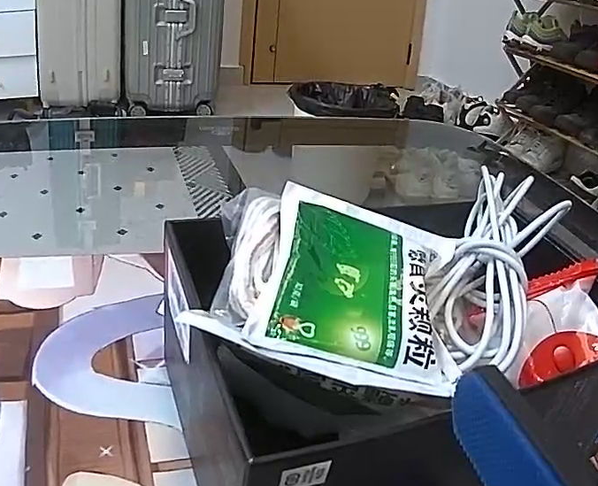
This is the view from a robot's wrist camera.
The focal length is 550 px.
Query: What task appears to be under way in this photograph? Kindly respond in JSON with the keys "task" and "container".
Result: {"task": "placing items into or removing items from a box", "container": "open box on a table"}
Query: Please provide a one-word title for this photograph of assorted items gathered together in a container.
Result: Clutter
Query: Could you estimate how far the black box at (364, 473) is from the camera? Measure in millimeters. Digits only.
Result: 134
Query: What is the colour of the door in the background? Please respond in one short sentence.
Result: The door is light brown.
